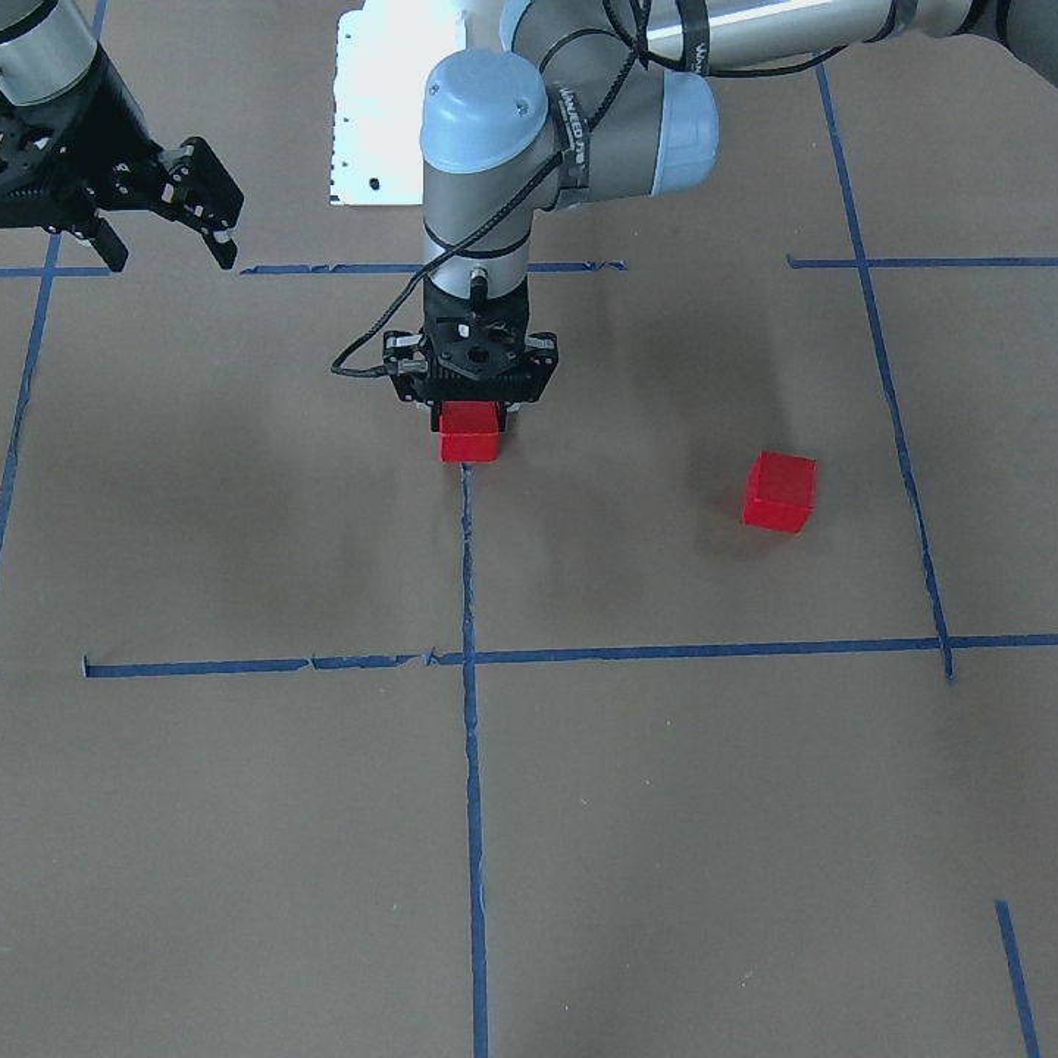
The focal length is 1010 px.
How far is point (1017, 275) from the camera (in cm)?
102.3
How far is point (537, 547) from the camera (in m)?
0.881
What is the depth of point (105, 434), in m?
0.907
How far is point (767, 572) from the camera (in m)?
0.881
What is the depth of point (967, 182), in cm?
107.0
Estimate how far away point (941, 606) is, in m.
0.876
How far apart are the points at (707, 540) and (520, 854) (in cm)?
31.0
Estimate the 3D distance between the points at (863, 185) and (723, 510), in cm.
42.0
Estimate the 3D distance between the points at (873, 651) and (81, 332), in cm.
77.1
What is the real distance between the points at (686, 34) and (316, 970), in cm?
73.0
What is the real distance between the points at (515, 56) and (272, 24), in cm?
63.2
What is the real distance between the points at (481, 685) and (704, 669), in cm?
18.5
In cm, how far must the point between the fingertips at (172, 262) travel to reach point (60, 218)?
17.1
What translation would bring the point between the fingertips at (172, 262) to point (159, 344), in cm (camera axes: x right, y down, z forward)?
-7.8, 2.8, 18.1
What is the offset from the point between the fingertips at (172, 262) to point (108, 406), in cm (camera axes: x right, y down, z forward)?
-11.5, 8.8, 15.6
